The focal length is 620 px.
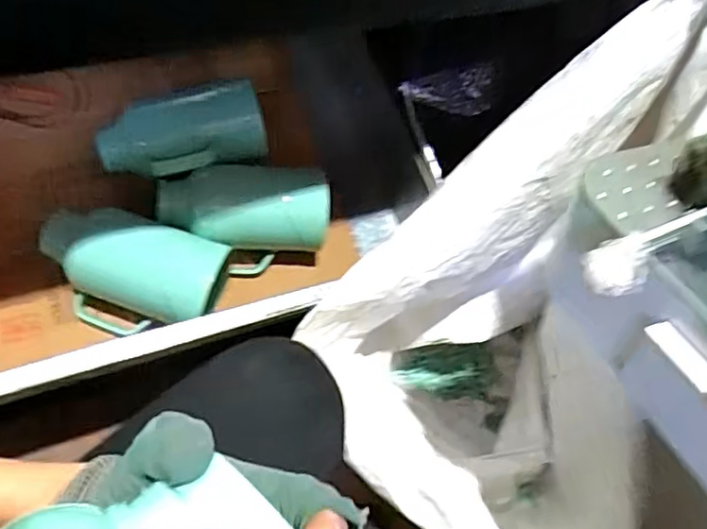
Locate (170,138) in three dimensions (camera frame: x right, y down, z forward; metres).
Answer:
(-0.283, -0.195, 0.961)

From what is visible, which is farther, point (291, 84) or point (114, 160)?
point (291, 84)

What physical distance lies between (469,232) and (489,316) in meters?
0.30

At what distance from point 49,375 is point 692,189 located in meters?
0.69

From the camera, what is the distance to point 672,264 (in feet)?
1.48

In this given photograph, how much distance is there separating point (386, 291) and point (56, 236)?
47.7cm

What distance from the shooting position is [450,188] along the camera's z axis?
80.5cm

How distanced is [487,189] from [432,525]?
0.41 m

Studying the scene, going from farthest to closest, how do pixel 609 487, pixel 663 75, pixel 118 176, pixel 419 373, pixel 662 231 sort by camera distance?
1. pixel 419 373
2. pixel 118 176
3. pixel 663 75
4. pixel 609 487
5. pixel 662 231

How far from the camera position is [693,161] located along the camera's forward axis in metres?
0.48

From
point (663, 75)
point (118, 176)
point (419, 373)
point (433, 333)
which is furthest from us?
point (419, 373)

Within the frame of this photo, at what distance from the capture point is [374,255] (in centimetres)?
78.7

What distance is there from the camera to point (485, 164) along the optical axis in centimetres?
81.2

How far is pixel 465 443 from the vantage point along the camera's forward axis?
3.413ft

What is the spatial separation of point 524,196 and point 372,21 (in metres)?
0.29

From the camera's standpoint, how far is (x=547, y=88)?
82.3 centimetres

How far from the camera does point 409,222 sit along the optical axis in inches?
31.30

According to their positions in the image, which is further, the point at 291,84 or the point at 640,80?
the point at 291,84

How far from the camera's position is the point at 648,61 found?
798mm

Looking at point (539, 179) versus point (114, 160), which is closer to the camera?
point (539, 179)

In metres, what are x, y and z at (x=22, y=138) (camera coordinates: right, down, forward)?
(-0.511, -0.195, 0.959)

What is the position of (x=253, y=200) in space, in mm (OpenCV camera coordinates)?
(-147, -94, 915)

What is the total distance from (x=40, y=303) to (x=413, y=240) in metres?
0.54
